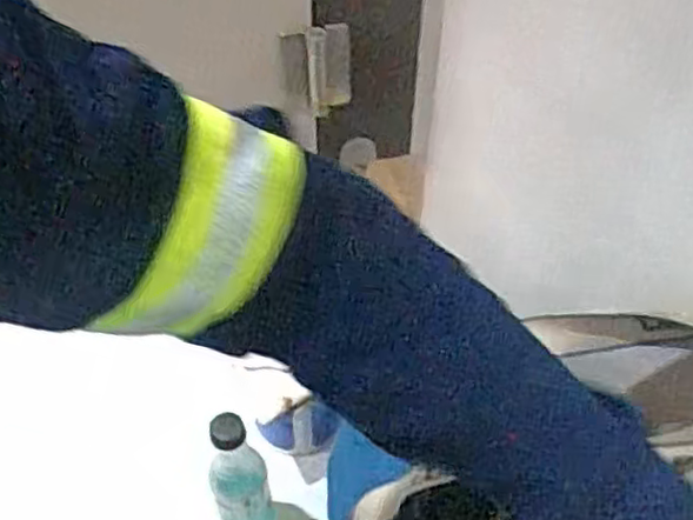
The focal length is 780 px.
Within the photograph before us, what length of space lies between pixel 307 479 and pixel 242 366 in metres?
0.199

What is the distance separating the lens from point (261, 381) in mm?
777

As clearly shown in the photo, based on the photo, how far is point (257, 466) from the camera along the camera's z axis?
0.757m

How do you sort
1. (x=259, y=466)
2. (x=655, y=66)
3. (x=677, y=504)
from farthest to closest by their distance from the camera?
(x=259, y=466) → (x=655, y=66) → (x=677, y=504)

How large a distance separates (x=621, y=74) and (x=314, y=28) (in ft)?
1.178

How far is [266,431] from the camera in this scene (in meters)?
0.889

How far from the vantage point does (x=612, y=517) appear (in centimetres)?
35.1

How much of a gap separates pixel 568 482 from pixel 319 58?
60.3 cm

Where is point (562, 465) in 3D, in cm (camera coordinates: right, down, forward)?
(10.0, 9.5, 35.3)

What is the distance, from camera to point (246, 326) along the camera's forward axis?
0.357 meters

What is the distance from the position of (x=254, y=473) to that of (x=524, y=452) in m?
0.452

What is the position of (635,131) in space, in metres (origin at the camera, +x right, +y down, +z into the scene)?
(0.215, -0.095, 0.575)

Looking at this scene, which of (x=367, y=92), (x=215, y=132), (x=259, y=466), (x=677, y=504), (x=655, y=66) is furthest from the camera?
(x=367, y=92)

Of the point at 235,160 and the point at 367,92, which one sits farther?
the point at 367,92

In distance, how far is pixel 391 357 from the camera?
1.172 ft

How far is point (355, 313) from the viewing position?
353 millimetres

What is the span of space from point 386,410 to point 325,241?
8.5 centimetres

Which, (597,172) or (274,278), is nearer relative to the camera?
(274,278)

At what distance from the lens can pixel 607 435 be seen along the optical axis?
13.59 inches

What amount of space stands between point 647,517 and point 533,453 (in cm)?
5.7

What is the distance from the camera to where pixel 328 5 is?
78.9 cm

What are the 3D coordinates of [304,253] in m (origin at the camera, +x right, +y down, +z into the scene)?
(-0.018, -0.003, 0.345)

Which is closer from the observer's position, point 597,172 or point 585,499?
point 585,499
